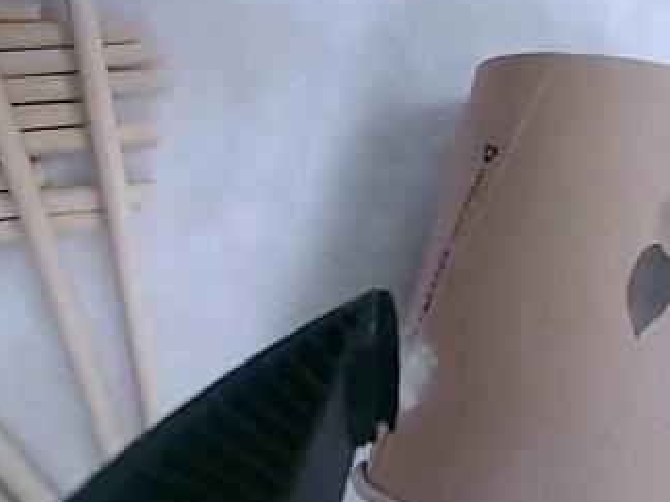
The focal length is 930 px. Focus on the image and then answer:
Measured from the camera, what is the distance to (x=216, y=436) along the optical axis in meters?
0.106

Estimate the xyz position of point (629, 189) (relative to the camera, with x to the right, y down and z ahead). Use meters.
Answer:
(0.048, -0.010, 0.148)

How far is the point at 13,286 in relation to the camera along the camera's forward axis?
21.1 centimetres

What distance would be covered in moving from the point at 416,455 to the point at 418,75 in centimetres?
9.3

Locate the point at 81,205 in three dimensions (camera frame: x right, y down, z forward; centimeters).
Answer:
(-5.4, -1.0, 20.7)

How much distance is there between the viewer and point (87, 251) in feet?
0.694

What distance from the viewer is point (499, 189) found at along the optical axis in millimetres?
155

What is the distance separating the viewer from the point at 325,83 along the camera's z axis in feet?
0.688

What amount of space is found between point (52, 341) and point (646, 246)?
130 millimetres

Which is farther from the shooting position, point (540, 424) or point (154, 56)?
point (154, 56)

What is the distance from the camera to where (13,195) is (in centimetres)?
20.3

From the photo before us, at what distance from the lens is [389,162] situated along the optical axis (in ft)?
0.700

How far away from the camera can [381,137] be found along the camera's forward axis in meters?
0.212

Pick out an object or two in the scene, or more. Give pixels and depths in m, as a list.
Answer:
- tipped-over tan cup [577,273]: 0.147 m

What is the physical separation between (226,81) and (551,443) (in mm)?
109

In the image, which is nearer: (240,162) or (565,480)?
(565,480)

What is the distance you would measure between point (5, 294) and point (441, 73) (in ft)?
0.349
